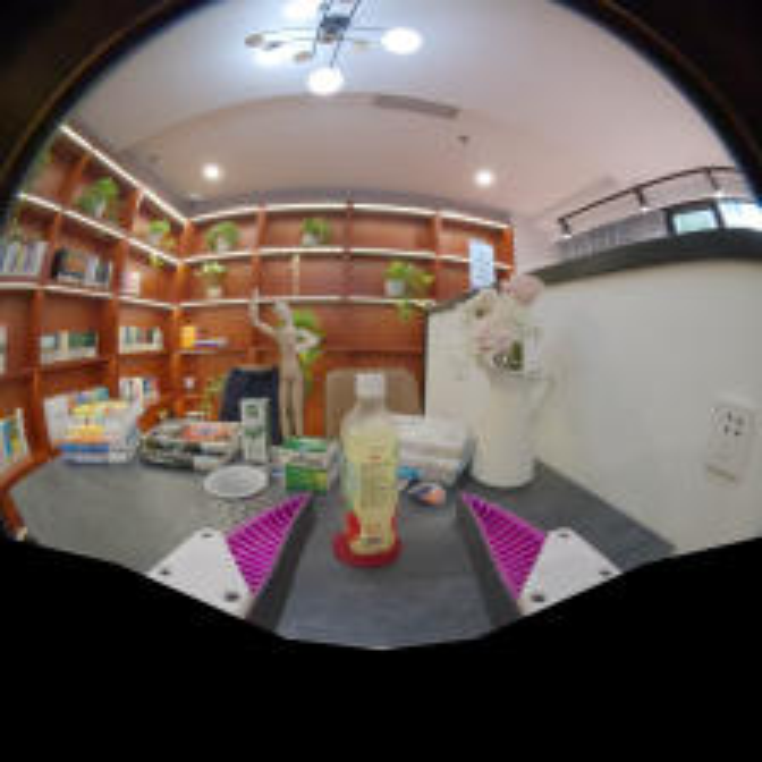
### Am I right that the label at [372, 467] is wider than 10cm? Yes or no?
no

